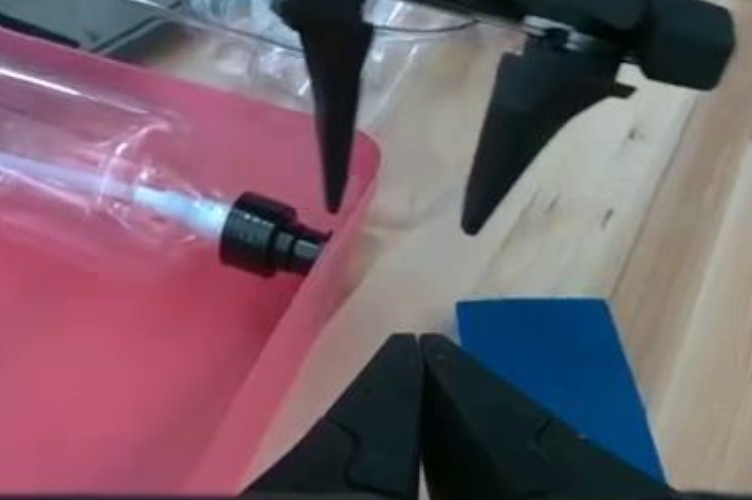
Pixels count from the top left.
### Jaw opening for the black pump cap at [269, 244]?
3.6 cm

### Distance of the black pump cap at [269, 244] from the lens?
23.8 cm

